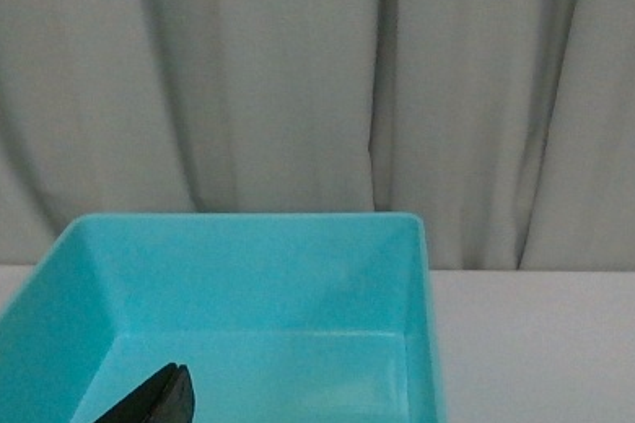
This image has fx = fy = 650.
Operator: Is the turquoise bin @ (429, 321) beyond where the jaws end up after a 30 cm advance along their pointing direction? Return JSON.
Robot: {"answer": false}
